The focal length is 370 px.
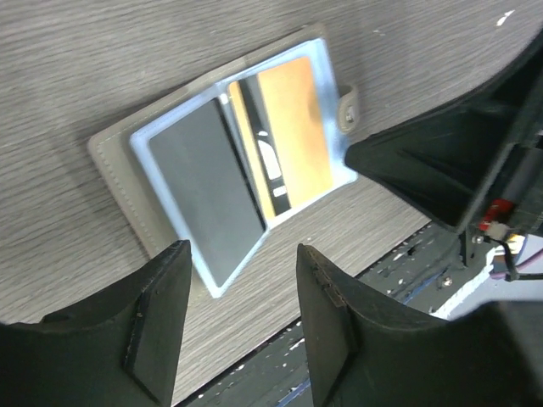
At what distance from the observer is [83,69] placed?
0.158 meters

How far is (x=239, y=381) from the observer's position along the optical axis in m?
0.263

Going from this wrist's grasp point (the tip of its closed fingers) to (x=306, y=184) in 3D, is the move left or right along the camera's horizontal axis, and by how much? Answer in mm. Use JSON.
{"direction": "right", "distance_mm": 35}

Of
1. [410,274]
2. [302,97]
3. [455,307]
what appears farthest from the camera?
[455,307]

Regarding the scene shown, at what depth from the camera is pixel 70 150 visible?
0.163 metres

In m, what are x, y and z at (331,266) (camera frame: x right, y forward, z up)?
(0.019, 0.116, -0.020)

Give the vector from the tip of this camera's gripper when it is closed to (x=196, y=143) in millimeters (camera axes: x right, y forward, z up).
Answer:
(-23, 25, 47)

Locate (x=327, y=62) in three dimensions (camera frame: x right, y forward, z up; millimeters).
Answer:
(33, 224, 86)

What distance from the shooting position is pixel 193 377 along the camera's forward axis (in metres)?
0.237

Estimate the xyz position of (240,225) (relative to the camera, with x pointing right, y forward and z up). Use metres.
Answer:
(-0.018, 0.204, -0.013)

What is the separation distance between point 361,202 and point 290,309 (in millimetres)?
99

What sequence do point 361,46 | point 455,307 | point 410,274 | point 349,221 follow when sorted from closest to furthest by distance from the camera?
point 361,46 < point 349,221 < point 410,274 < point 455,307

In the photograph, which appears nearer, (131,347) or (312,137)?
(131,347)

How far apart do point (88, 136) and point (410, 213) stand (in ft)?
0.888

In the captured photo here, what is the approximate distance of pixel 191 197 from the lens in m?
0.173

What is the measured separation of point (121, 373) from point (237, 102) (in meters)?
0.154

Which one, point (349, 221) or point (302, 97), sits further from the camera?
point (349, 221)

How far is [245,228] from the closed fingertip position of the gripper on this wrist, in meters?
0.060

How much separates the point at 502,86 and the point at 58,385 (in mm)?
188

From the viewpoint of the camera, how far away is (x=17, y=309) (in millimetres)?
166

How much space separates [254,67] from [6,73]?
0.118 m

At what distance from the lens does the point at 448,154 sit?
0.636 feet

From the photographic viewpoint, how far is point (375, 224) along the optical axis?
0.308m

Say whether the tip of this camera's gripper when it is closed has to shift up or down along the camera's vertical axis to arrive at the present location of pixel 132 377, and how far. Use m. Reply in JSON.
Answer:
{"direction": "down", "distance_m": 0.017}

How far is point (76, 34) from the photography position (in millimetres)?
154

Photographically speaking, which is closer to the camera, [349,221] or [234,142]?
[234,142]

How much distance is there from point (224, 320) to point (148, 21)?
0.593 ft
